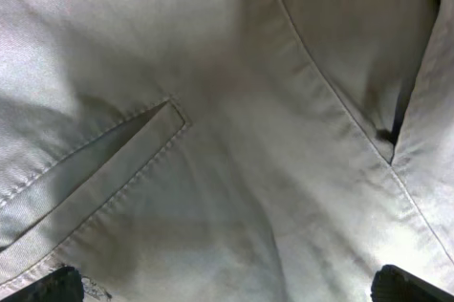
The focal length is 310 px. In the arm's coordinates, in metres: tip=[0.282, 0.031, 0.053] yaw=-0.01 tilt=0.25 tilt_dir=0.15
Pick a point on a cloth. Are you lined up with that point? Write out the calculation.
Cloth: pixel (225, 151)
Going straight down, the gripper lands at: (194, 186)
Gap right in the image ≈ 0.016 m
Gap up in the image ≈ 0.017 m
Image right, in the arm's axes = (cos(yaw), sin(yaw)) = (cos(-0.01), sin(-0.01)) = (1.000, -0.010)
Image up, in the arm's axes = (-sin(yaw), cos(yaw)) = (0.010, 1.000)
Move = gap right · image right + gap up · image up = 0.016 · (1.000, -0.010) + 0.017 · (0.010, 1.000) = (0.016, 0.017) m
New position = tip + move = (0.282, 0.031) + (0.016, 0.017) = (0.298, 0.048) m
Length of the move = √(0.016² + 0.017²) = 0.023 m
Lined up (within 0.02 m)? 0.023 ≥ 0.02, so no
